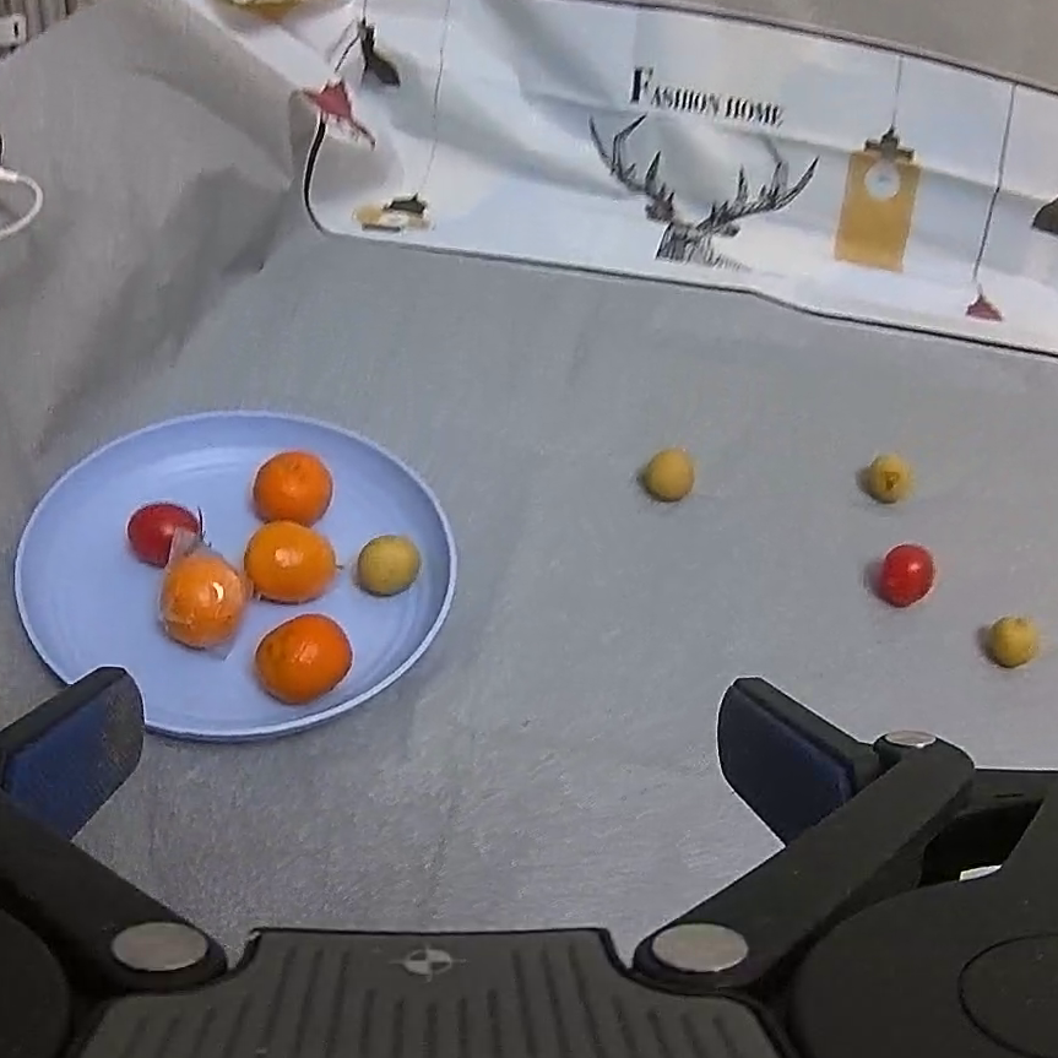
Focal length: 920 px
Operator: Before I pick it up, is the plate seen at (88, 597) wider than 45 centimeters?
A: No
B: Yes
Robot: A
Operator: What's the z-distance of the small red tomato seen at (150, 531) from the camera?
A: 20.2 centimeters
B: 10.1 centimeters
C: 40.7 centimeters
D: 5.0 centimeters
Robot: C
